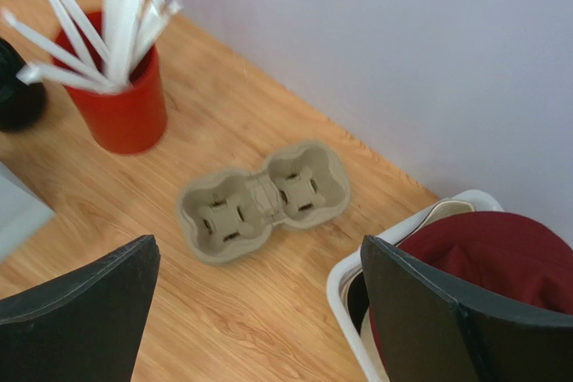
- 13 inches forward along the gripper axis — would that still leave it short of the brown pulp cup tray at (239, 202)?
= no
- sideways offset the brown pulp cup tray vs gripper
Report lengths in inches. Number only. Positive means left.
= 1.1
